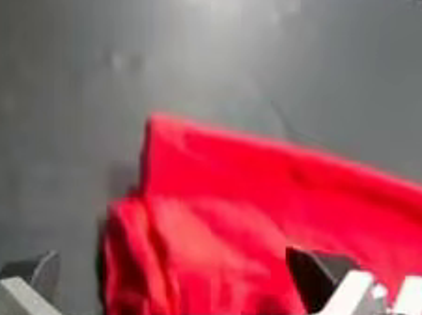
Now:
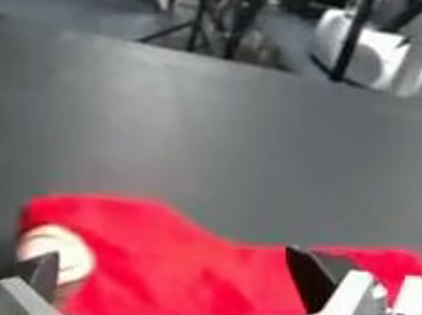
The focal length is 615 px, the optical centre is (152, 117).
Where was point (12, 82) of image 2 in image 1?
[150, 2]
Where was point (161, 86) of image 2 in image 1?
[294, 8]
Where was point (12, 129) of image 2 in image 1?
[162, 47]
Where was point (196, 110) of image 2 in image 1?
[334, 33]
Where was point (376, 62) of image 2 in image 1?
out of view
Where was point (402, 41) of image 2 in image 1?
out of view
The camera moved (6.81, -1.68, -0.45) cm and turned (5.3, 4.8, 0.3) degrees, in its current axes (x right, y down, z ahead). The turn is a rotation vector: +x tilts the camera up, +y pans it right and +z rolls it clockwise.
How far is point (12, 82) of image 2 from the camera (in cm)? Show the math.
Same point in image 1: (150, 2)
Lens distortion: small
Without the rotation = (150, 2) rotated by (-5.3, -4.8, -0.3) degrees = (98, 60)
Shift in x = 98 − 12 = 86 px
Pixels from centre = 98 − 152 = -54 px
Depth = (focal length × move right − pixels from centre × move ahead) ÷ shift = (615 × 6.81 − (-54) × (-0.45)) ÷ 86 = (4188.15 − 24.3) ÷ 86 = 4163.85 ÷ 86 = 48.4 cm
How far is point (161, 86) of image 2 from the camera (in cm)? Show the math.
Same point in image 1: (294, 8)
Lens distortion: small
Without the rotation = (294, 8) rotated by (-5.3, -4.8, -0.3) degrees = (239, 67)
Shift in x = 239 − 161 = 78 px
Pixels from centre = 239 − 152 = 87 px
Depth = (focal length × move right − pixels from centre × move ahead) ÷ shift = (615 × 6.81 − 87 × (-0.45)) ÷ 78 = (4188.15 − (-39.15)) ÷ 78 = 4227.3 ÷ 78 = 54.2 cm
